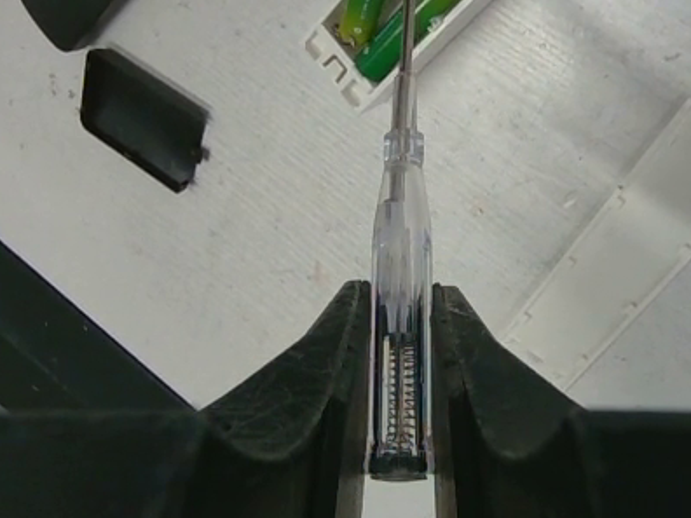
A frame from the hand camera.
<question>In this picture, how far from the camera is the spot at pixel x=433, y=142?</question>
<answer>22.1 cm.</answer>
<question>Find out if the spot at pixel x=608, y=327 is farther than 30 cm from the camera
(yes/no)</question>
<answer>No.</answer>
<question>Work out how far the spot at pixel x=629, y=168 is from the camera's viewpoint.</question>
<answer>19.1 cm.</answer>
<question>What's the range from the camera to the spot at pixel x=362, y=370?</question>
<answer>10.3 cm.</answer>
